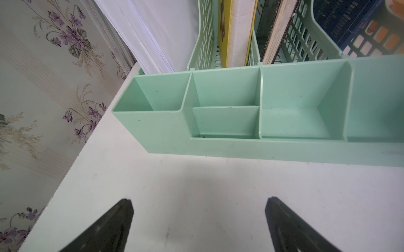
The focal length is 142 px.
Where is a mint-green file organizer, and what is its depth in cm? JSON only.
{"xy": [240, 148], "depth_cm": 17.0}
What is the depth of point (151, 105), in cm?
22.3
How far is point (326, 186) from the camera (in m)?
0.15
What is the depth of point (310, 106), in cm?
18.2
